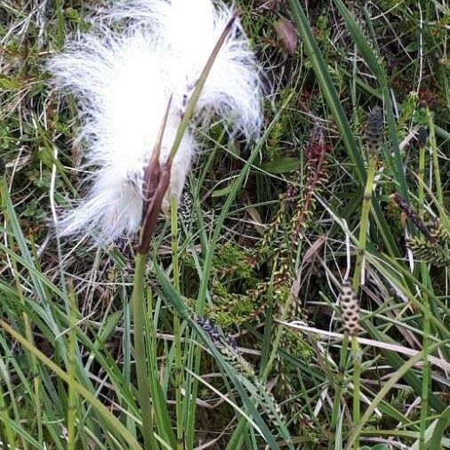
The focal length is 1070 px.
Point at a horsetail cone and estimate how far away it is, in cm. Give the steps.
Pixel: (349, 310)
Edges: (345, 283), (354, 335)
Apparent span = √((354 − 345)² + (335 − 283)²) = 53 px
Physical span ≈ 1.8 cm
Depth = focal length × physical span / apparent span = 1070 × 1.8 / 53 = 36.3 cm
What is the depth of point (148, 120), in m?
0.426
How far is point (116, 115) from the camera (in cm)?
44.8
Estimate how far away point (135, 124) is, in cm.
42.7
